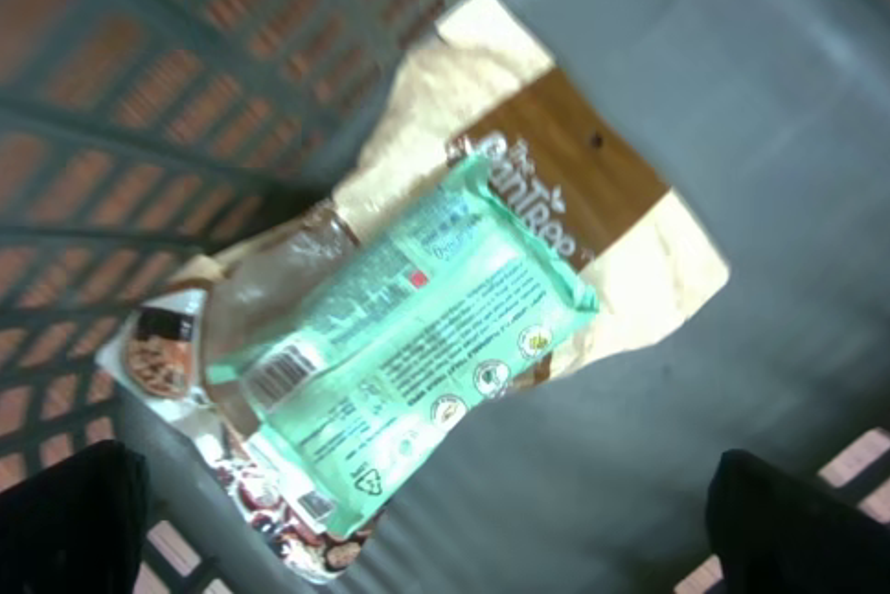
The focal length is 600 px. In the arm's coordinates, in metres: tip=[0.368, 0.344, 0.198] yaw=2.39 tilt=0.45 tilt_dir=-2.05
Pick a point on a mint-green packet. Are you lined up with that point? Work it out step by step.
Mint-green packet: at (403, 346)
Where the gripper would land: (459, 355)
Error right in the image ≈ -0.020 m
Error up in the image ≈ 0.002 m
Image right, in the arm's axes = (cos(yaw), sin(yaw)) = (cos(2.39), sin(2.39)) = (-0.731, 0.683)
Image up, in the arm's axes = (-sin(yaw), cos(yaw)) = (-0.683, -0.731)
Move = error right × image right + error up × image up = -0.020 × (-0.731, 0.683) + 0.002 × (-0.683, -0.731) = (0.013, -0.015) m
Goal = tip + move = (0.368, 0.344) + (0.013, -0.015) = (0.381, 0.329) m
Length of the move = √(0.013² + (-0.015)²) = 0.01985 m
Lined up (within 0.02 m)? 0.01985 < 0.02, so yes
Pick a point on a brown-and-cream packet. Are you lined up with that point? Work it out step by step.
Brown-and-cream packet: at (604, 190)
Where the gripper would land: (459, 355)
Error right in the image ≈ 0.052 m
Error up in the image ≈ 0.060 m
Image right, in the arm's axes = (cos(yaw), sin(yaw)) = (cos(2.39), sin(2.39)) = (-0.731, 0.683)
Image up, in the arm's axes = (-sin(yaw), cos(yaw)) = (-0.683, -0.731)
Move = error right × image right + error up × image up = 0.052 × (-0.731, 0.683) + 0.060 × (-0.683, -0.731) = (-0.079, -0.008) m
Goal = tip + move = (0.368, 0.344) + (-0.079, -0.008) = (0.289, 0.336) m
Length of the move = √((-0.079)² + (-0.008)²) = 0.079 m
Lined up (within 0.02 m)? 0.079 ≥ 0.02, so no
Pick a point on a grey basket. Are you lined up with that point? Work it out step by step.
Grey basket: at (826, 171)
Where the gripper would land: (459, 355)
Error right in the image ≈ 0.143 m
Error up in the image ≈ 0.069 m
Image right, in the arm's axes = (cos(yaw), sin(yaw)) = (cos(2.39), sin(2.39)) = (-0.731, 0.683)
Image up, in the arm's axes = (-sin(yaw), cos(yaw)) = (-0.683, -0.731)
Move = error right × image right + error up × image up = 0.143 × (-0.731, 0.683) + 0.069 × (-0.683, -0.731) = (-0.152, 0.047) m
Goal = tip + move = (0.368, 0.344) + (-0.152, 0.047) = (0.216, 0.391) m
Length of the move = √((-0.152)² + 0.047²) = 0.159 m
Lined up (within 0.02 m)? 0.159 ≥ 0.02, so no
